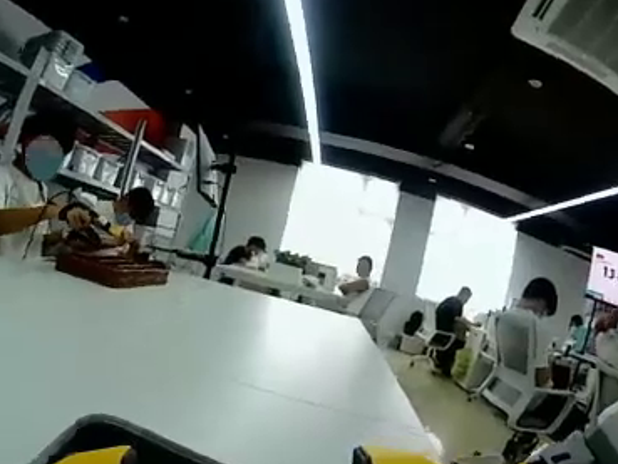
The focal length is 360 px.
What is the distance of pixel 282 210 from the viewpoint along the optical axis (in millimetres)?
5915

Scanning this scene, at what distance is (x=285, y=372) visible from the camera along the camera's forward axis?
1.838 feet

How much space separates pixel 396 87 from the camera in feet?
11.468

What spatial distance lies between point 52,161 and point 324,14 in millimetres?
2410

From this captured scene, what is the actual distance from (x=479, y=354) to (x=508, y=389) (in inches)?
87.38

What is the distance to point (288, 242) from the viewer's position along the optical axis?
229.31 inches

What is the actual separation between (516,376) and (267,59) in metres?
3.395

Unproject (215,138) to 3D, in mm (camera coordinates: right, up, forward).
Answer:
(-1438, 1541, 5436)

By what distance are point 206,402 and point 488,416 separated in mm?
3738

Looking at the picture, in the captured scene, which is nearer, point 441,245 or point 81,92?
point 81,92

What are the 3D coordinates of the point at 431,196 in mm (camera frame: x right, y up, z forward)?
(2124, 660, 5899)

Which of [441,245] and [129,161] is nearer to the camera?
[129,161]

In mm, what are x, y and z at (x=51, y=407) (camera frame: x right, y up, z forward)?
(-229, -152, 226)

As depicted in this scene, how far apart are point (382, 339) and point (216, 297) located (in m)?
4.803

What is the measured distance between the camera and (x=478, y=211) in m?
5.862

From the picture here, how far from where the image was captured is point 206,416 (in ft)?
1.057

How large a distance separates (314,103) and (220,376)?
11.218 feet

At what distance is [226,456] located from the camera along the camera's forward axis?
25.7cm

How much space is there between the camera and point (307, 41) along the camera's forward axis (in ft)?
7.929

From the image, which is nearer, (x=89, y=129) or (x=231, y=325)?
(x=231, y=325)

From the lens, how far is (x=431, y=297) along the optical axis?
563.6 cm

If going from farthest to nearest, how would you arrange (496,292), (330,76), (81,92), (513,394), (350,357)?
(496,292) > (330,76) > (81,92) > (513,394) > (350,357)

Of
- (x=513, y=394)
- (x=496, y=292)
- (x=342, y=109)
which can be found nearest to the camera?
(x=513, y=394)
